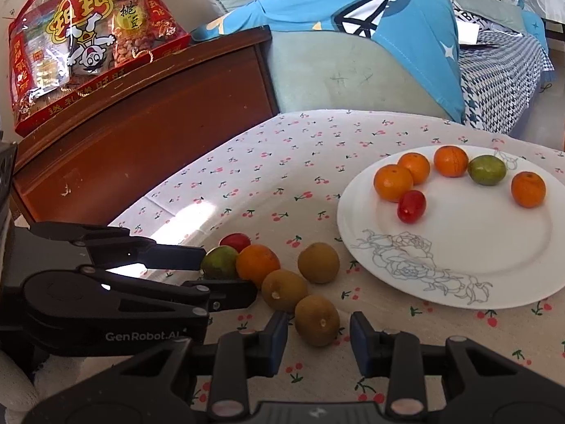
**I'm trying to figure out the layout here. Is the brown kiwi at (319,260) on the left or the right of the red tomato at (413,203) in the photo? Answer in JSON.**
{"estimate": "left"}

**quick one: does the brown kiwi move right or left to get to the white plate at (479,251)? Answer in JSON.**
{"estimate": "right"}

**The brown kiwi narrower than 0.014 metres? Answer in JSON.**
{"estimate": false}

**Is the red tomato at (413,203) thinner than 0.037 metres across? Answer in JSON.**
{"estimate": true}

